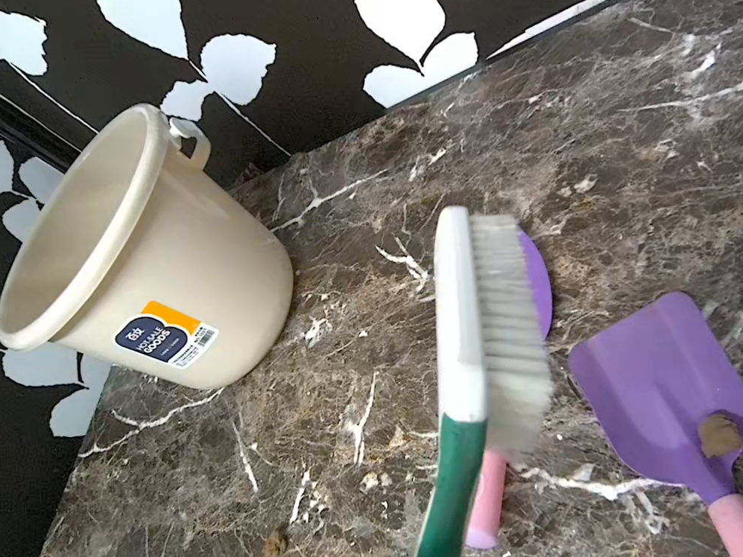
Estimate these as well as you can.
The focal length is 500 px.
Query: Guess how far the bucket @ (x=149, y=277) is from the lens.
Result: 0.372 m.
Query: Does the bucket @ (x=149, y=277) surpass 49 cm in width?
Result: No.
